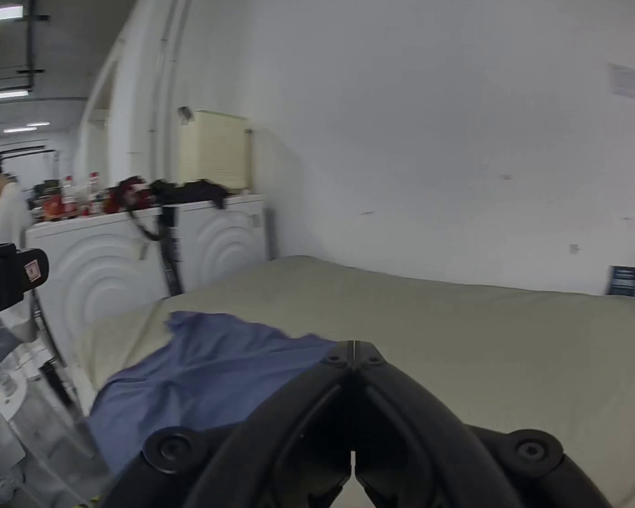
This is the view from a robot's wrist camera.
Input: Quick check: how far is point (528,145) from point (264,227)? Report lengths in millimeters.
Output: Just about 1395mm.
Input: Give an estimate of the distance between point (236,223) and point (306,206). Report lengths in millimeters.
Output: About 400mm, straight-line.
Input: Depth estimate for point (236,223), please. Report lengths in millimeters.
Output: I'd say 1303mm.
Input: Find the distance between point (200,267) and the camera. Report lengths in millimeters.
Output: It's 1150mm away.
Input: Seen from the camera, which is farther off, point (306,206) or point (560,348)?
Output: Point (306,206) sits farther back.
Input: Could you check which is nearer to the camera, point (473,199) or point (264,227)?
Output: Point (473,199), it seems.
